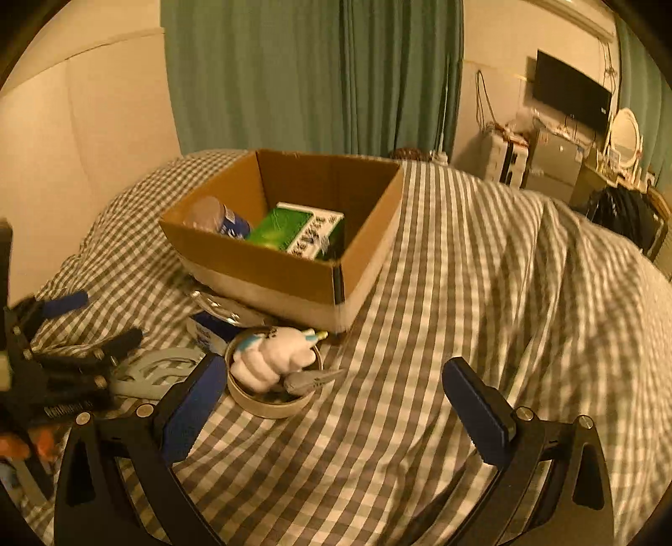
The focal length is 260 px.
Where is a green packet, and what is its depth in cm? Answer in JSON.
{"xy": [306, 232], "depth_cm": 23.8}
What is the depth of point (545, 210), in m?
0.339
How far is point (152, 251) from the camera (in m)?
0.328
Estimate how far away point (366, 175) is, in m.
0.297
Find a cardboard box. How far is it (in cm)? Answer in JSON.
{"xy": [313, 292], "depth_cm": 19.2}
